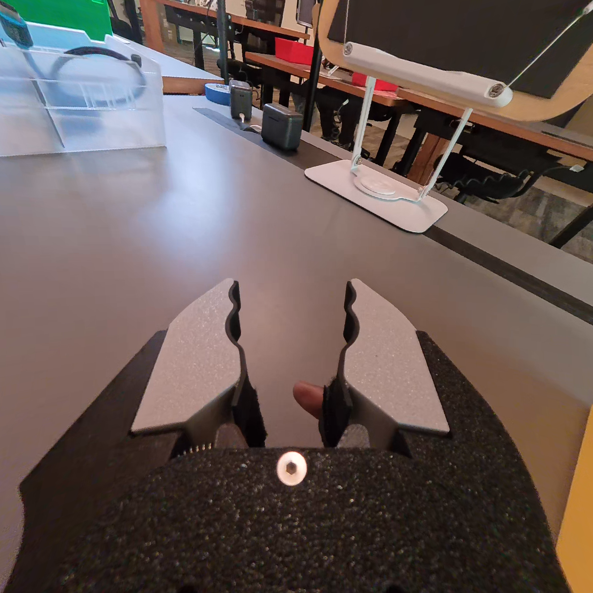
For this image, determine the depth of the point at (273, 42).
Approx. 204.5 centimetres.
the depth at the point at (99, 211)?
Approx. 26.5 centimetres.
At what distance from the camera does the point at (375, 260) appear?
Approx. 29.5 centimetres.
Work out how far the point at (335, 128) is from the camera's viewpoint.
Approx. 235.3 centimetres.
